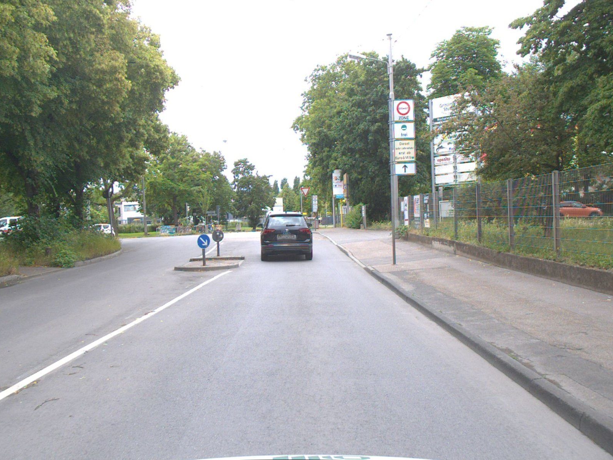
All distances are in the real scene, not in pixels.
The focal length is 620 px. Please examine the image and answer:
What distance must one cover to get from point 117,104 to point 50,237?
585cm

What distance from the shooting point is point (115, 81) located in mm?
21910

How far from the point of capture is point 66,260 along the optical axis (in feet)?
71.4

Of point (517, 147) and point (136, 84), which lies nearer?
point (517, 147)

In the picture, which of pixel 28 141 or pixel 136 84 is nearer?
pixel 28 141

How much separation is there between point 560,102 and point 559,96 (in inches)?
12.9

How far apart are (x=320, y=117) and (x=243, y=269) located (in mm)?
43736

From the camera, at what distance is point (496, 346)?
280 inches

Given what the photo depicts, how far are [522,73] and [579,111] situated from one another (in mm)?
1479

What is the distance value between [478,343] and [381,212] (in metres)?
41.5

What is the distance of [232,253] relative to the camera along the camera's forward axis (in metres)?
25.8

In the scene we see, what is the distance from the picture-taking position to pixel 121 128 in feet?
95.1

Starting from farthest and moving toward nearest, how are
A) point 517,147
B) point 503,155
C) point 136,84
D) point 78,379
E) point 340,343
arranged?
point 136,84, point 503,155, point 517,147, point 340,343, point 78,379

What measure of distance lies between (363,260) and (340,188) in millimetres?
36524

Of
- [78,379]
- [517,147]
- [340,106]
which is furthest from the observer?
[340,106]

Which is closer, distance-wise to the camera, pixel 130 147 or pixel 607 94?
pixel 607 94

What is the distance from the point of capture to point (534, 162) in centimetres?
1477

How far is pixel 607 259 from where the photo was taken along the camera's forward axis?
10447 mm

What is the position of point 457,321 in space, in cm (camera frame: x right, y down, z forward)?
(212, 122, 876)

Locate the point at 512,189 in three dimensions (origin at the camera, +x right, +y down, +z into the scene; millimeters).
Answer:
(4764, -884, 14476)

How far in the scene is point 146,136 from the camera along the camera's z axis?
1165 inches

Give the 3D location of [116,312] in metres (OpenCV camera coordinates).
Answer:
(-3.26, 1.36, 10.54)

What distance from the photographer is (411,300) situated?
11.5 meters
